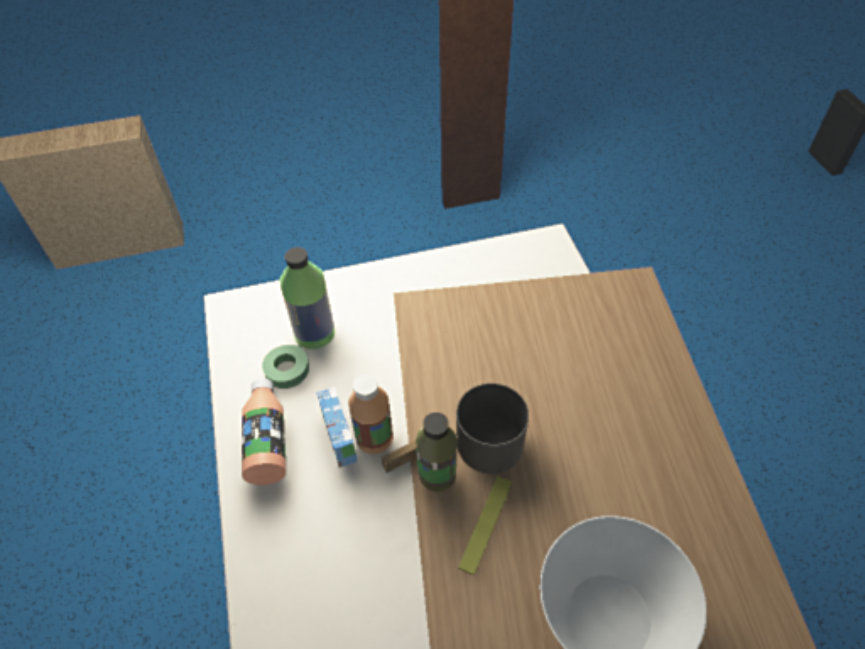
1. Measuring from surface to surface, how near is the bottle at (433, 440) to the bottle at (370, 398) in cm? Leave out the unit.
5
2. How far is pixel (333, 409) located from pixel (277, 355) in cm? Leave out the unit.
15
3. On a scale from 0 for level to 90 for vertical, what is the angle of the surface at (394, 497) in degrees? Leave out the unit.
0
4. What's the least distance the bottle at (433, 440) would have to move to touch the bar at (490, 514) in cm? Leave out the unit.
5
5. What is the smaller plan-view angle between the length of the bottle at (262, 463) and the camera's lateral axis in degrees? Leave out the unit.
80
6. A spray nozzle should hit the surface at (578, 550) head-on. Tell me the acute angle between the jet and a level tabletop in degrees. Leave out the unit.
27
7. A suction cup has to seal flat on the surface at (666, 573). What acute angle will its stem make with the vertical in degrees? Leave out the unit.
63
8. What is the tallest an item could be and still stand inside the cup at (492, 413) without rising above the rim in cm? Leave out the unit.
7
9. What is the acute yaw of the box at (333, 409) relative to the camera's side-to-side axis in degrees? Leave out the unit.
70
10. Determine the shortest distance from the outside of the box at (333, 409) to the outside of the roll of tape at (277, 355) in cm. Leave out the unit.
6
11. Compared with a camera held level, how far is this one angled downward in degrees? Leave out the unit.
51
